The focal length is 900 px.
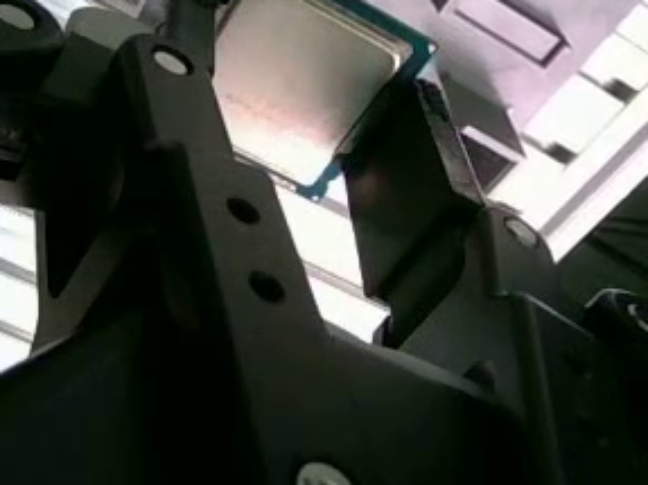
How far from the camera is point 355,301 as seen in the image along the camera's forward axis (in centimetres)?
48.2

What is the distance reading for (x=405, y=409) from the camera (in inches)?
3.38

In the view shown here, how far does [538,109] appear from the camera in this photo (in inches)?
15.97

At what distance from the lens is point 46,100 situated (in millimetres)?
104

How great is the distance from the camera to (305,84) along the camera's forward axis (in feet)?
0.49

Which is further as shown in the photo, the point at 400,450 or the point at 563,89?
the point at 563,89

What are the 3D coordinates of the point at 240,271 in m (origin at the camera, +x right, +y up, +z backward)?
(-0.008, -0.003, -0.081)

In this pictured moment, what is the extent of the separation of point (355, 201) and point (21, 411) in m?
0.09

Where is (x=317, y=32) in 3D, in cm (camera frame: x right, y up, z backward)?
(-0.1, 3.4, -14.4)

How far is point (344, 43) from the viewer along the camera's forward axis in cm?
14.6

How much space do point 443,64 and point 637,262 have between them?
3.949 feet

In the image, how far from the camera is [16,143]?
106 mm

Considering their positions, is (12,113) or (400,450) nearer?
(400,450)

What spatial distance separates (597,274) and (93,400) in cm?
156.6

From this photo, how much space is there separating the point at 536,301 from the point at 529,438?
2.3cm

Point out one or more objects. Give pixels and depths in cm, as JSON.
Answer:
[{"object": "cpu", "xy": [321, 57], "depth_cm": 14.7}]

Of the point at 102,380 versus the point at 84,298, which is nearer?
the point at 102,380

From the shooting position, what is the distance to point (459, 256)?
0.412 ft
